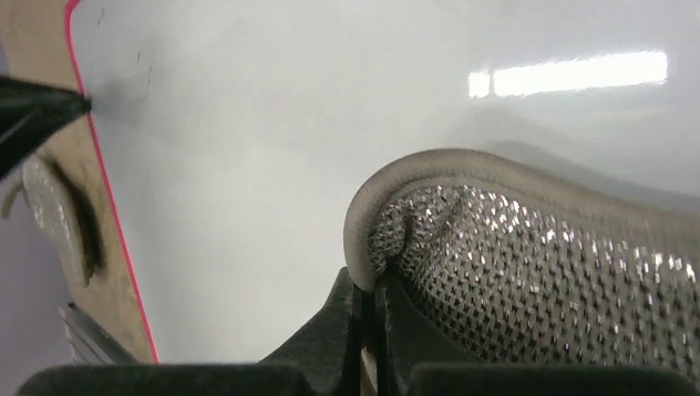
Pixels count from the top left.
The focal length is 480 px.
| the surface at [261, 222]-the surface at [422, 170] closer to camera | the surface at [422, 170] |
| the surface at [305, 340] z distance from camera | 0.087m |
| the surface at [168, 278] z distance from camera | 0.301m |
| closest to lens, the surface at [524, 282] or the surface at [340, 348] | the surface at [340, 348] |
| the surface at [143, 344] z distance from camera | 0.387m |
